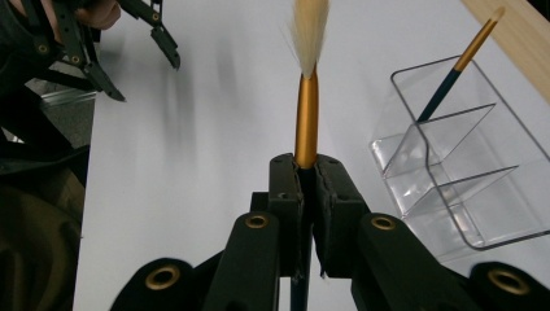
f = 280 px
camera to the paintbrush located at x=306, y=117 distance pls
Approximately 0.091 metres.
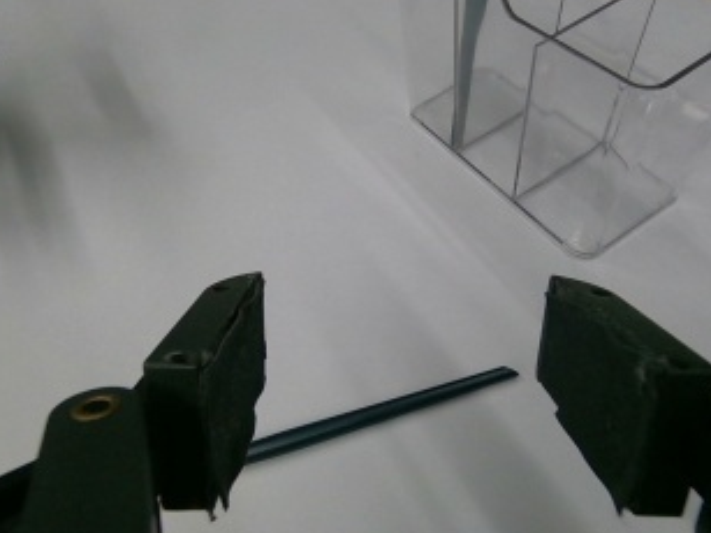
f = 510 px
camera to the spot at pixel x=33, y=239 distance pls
Approximately 0.276 metres.
